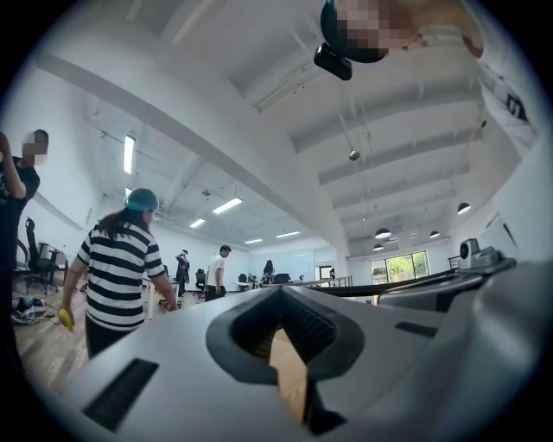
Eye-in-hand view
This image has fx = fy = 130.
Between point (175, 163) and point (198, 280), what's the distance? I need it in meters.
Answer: Approx. 4.2 m.
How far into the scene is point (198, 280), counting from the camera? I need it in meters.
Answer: Approx. 4.4 m.
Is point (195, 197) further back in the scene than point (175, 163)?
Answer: Yes.
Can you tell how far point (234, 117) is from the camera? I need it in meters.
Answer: Approx. 1.3 m.
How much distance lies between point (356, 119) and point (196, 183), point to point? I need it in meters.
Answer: Approx. 4.1 m.
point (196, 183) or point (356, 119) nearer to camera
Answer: Point (356, 119).
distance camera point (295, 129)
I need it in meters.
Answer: Approx. 2.2 m.
